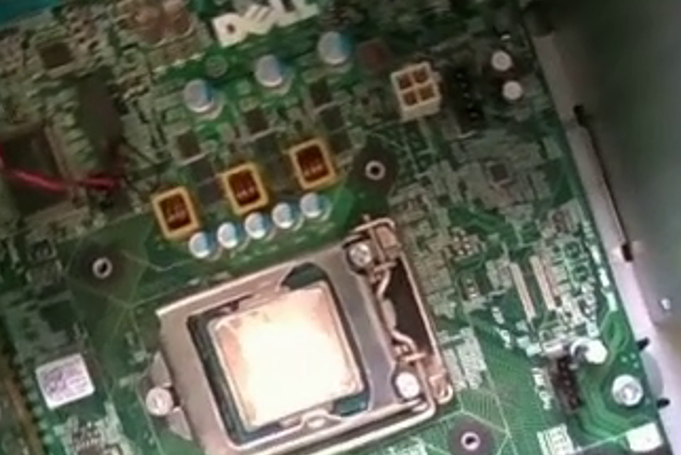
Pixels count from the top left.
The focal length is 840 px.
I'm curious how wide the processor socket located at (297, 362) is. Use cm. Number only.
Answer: 6.9
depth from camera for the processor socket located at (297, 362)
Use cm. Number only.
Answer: 21.4
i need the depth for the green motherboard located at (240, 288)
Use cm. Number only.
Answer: 21.4
